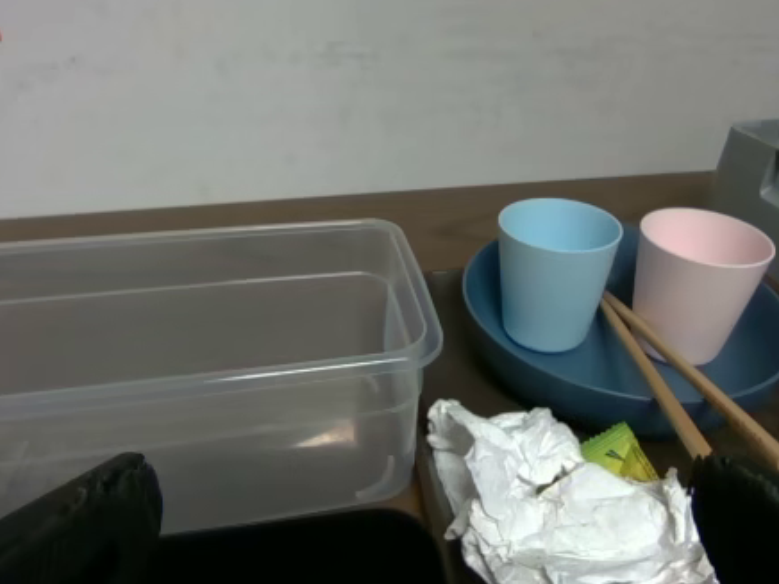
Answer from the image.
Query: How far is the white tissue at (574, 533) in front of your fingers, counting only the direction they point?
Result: The fingertips would draw level with the white tissue at (574, 533) after a forward move of 0.094 meters.
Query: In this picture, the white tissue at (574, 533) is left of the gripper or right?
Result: To line up with the white tissue at (574, 533), the gripper must shift right.
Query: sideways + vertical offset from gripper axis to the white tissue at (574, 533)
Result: Aligning the claw with the white tissue at (574, 533) in the gripper's frame takes 0.062 meters right and 0.124 meters down.
